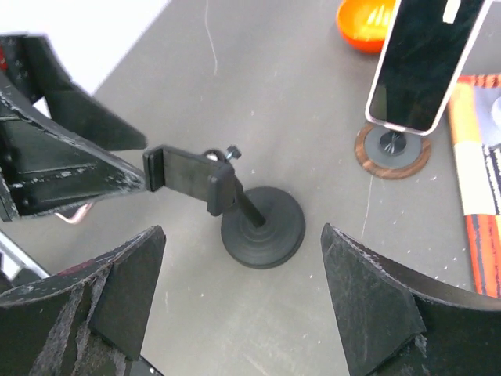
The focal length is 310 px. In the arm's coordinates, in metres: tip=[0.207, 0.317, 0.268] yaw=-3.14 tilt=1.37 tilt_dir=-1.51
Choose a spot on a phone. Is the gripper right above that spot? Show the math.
Phone: pixel (432, 34)
Spot straight below the gripper: (299, 303)
Error right in the image ≈ 0.161 m
Error up in the image ≈ 0.216 m
Image right, in the arm's axes = (cos(yaw), sin(yaw)) = (cos(-3.14), sin(-3.14)) = (-1.000, -0.002)
Image up, in the arm's axes = (-sin(yaw), cos(yaw)) = (0.002, -1.000)
Move = error right × image right + error up × image up = 0.161 × (-1.000, -0.002) + 0.216 × (0.002, -1.000) = (-0.161, -0.216) m
Target = tip + move = (0.207, 0.317) + (-0.161, -0.216) = (0.046, 0.101) m
Length of the move = √((-0.161)² + (-0.216)²) = 0.269 m
Lined up (within 0.02 m)? 0.269 ≥ 0.02, so no
